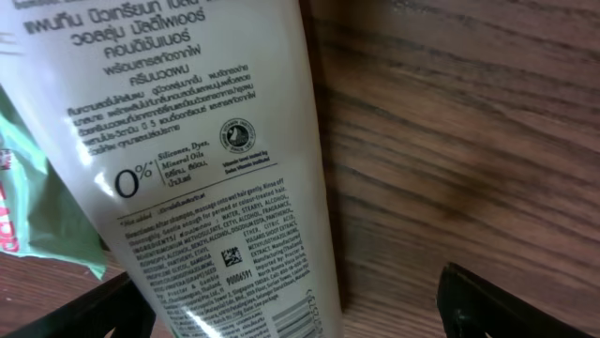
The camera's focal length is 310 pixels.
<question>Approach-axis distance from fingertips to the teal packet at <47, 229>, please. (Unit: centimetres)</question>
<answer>Around 1.2 centimetres</answer>
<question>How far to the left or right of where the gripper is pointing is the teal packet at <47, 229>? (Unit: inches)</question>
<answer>Left 3.3 inches</answer>
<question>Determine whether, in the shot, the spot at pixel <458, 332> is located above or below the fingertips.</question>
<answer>Below</answer>
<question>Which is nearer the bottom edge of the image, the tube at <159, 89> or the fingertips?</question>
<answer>The fingertips</answer>
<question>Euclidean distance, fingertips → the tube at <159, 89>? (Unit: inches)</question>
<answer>Around 2.6 inches</answer>
